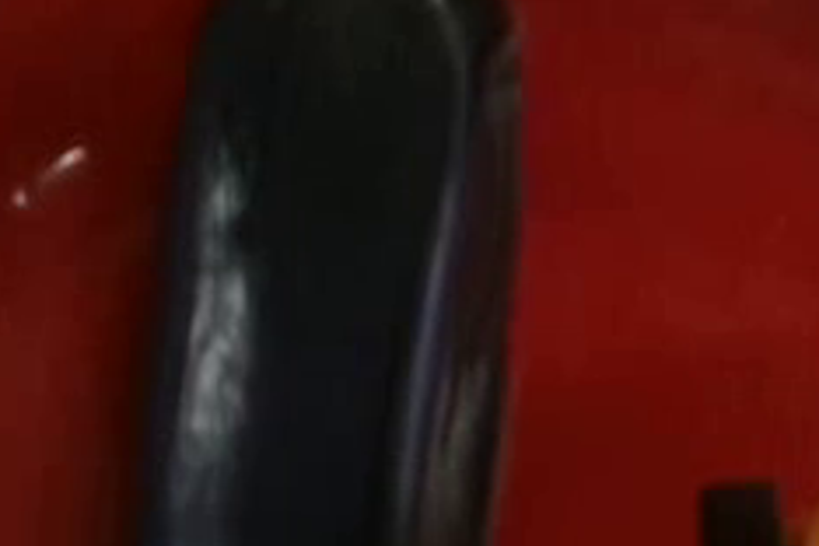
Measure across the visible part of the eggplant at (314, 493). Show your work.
True size ≈ 4.1 cm
Edges: (148, 471), (492, 517)
Size in the image = √((492 - 148)² + (517 - 471)²) = 347 px
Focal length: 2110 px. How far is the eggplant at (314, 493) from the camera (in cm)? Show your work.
Depth = focal length × true size / size in the image = 2110 × 4.1 / 347 = 24.9 cm
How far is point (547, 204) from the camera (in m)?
0.279
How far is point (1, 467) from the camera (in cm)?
26.1
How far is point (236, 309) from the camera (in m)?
0.239
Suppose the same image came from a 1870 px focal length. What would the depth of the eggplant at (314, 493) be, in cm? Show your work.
Depth = focal length × true size / size in the image = 1870 × 4.1 / 347 = 22.1 cm
